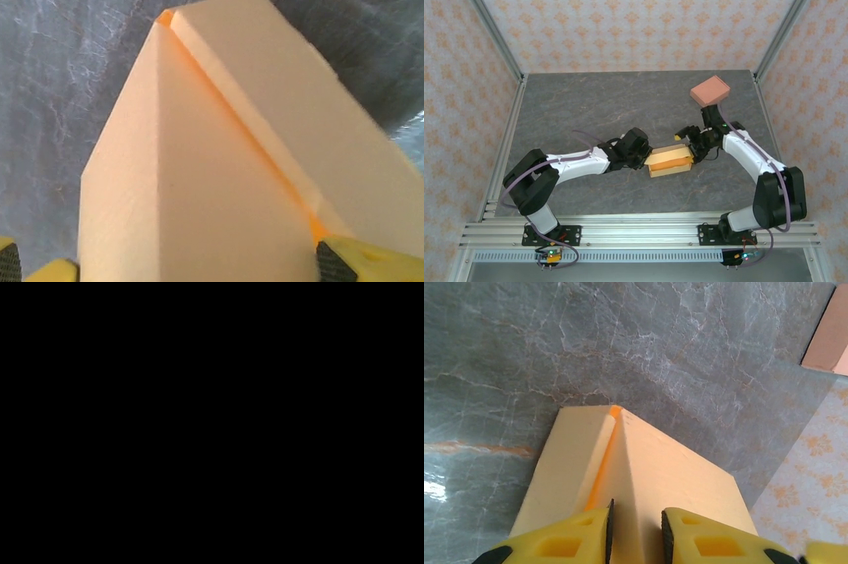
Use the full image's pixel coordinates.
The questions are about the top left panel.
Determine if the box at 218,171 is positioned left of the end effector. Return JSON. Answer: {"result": false}
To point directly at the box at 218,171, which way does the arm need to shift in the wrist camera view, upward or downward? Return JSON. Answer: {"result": "up"}
